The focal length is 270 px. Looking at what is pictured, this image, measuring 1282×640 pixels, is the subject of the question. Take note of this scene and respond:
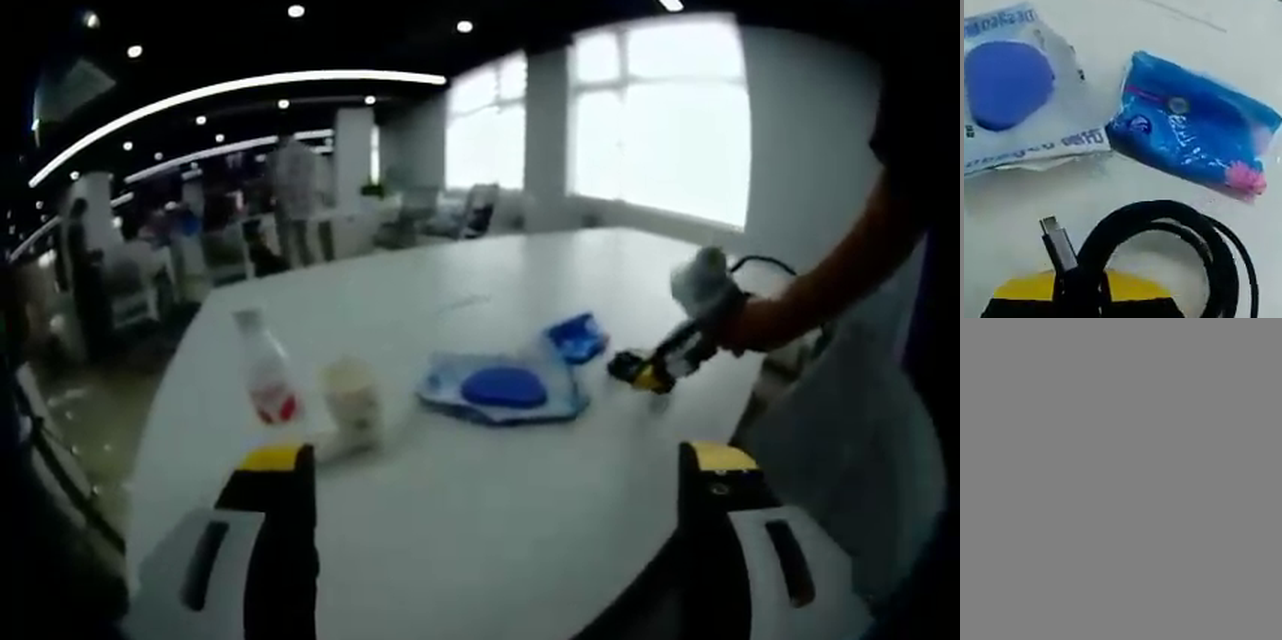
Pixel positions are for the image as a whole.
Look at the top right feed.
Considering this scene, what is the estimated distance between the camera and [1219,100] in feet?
0.65

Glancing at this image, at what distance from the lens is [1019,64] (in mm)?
215

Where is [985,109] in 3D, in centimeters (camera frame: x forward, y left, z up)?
(18.1, 10.0, 3.7)

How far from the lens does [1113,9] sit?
0.34 m

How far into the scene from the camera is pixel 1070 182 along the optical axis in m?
0.17

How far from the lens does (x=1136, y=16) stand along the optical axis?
1.127ft

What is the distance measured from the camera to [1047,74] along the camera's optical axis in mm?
213

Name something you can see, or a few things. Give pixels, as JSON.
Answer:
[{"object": "coiled black cable", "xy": [1175, 264]}]

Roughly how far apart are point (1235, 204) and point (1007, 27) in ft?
0.89

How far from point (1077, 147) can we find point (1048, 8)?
0.830 feet

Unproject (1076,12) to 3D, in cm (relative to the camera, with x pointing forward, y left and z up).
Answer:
(32.0, 5.6, 19.3)

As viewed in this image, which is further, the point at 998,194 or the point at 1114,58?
the point at 1114,58

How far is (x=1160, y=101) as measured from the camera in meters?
0.21

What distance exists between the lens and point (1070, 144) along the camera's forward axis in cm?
17.1

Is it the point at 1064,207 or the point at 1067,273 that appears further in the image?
the point at 1064,207

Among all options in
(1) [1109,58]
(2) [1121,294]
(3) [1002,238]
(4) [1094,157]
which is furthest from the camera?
(1) [1109,58]

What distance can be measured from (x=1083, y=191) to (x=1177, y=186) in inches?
2.57

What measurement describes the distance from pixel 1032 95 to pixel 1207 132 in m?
0.14
